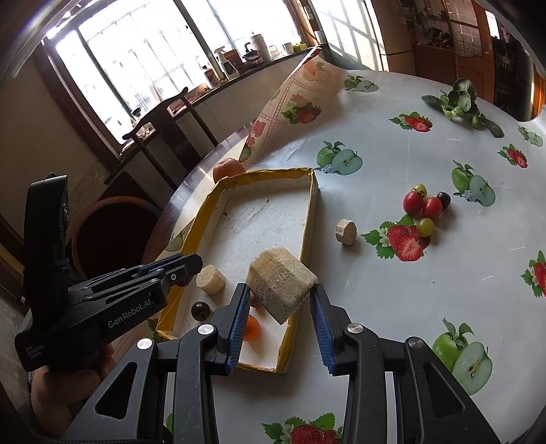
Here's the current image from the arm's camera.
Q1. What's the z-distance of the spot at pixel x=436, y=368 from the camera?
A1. 1.9 in

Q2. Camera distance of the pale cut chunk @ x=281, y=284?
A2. 4.5 in

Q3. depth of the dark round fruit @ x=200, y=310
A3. 10.2 in

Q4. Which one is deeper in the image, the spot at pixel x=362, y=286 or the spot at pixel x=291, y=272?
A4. The spot at pixel x=362, y=286

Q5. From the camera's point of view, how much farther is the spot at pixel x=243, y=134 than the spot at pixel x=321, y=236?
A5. 15.7 in

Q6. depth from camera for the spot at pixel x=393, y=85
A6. 14.4 in

